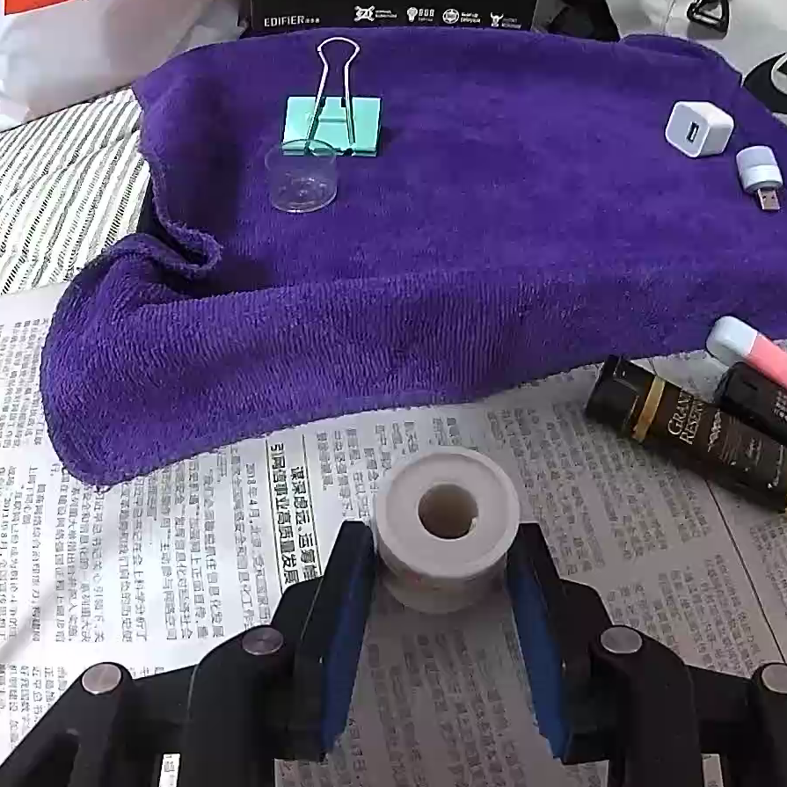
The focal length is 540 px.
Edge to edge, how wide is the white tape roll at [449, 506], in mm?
The white tape roll at [449, 506]: about 28 mm.
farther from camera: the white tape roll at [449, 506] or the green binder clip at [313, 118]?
The green binder clip, by depth.
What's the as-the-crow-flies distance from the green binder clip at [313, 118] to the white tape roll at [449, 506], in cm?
It comes to 17.9 cm.
